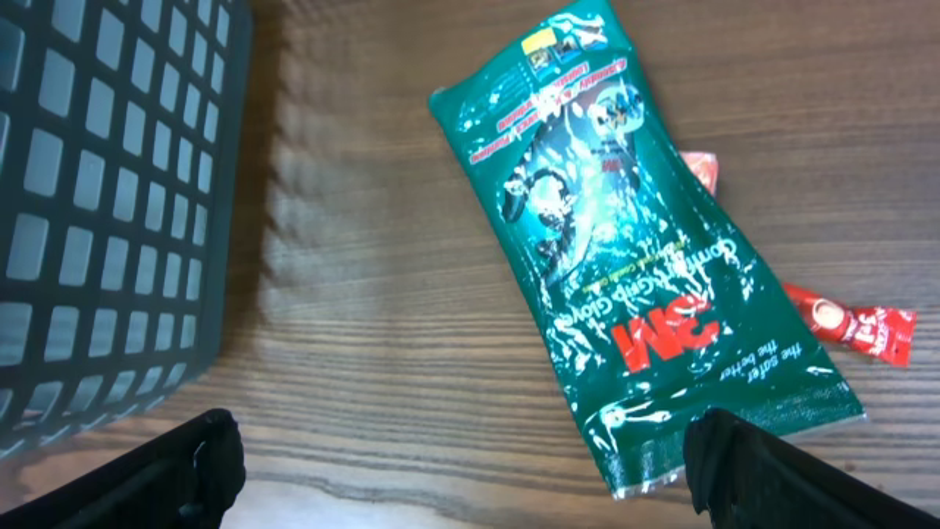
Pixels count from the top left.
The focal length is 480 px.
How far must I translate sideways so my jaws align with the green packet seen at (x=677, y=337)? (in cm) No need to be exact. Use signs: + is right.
+12
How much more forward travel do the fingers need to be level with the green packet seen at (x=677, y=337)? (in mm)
156
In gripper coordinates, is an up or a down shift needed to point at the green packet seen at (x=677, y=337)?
down
